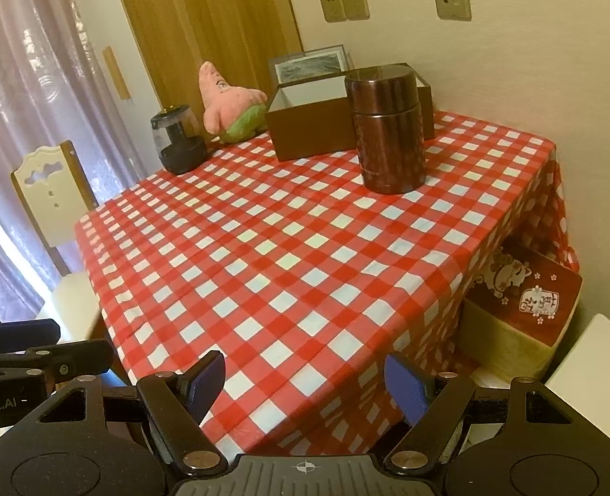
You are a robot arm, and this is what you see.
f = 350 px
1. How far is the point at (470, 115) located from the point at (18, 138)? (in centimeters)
approximately 171.9 cm
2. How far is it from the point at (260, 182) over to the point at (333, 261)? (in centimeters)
approximately 30.7 cm
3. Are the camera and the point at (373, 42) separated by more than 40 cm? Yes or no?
yes
